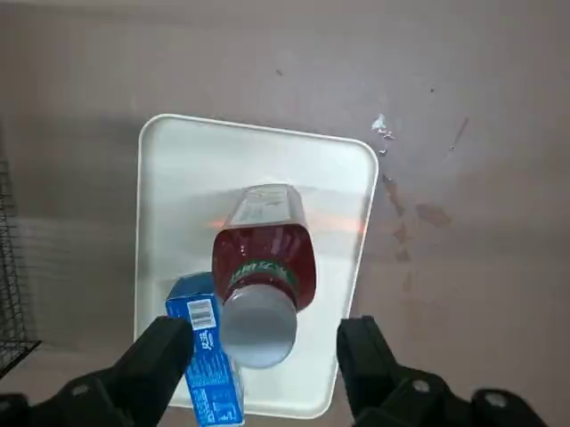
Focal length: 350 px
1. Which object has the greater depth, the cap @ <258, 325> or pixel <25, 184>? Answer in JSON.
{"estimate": "pixel <25, 184>"}
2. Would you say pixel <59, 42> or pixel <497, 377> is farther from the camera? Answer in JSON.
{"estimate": "pixel <497, 377>"}
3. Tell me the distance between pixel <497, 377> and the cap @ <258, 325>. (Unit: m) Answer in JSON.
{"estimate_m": 0.463}
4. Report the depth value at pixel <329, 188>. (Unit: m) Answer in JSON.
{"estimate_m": 0.398}
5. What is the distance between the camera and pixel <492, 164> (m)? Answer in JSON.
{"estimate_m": 0.396}
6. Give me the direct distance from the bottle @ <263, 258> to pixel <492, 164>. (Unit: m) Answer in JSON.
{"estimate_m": 0.323}
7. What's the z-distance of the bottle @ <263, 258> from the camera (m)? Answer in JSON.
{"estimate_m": 0.215}
